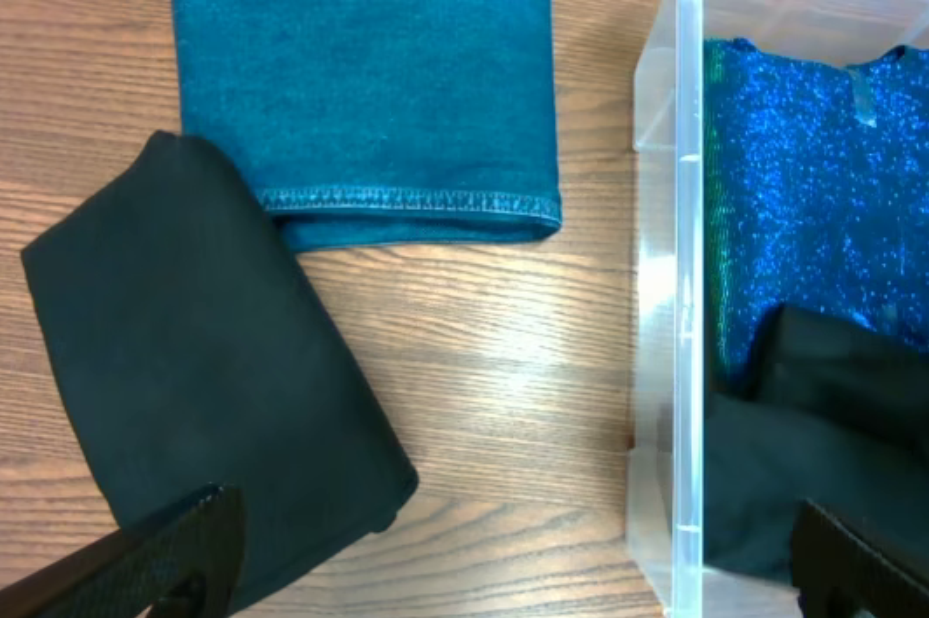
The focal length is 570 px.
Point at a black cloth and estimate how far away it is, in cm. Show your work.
Pixel: (217, 393)
Opposite edges: (95, 195), (310, 569)
Apparent size = √((310 − 95)² + (569 − 195)²) = 431 px
Real size ≈ 22.5 cm
Depth = focal length × real size ÷ apparent size = 570 × 22.5 ÷ 431 = 29.8 cm
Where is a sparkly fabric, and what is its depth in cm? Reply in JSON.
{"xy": [856, 234], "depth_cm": 35.4}
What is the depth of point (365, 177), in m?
0.320
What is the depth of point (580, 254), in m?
0.381
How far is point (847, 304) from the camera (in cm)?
34.9
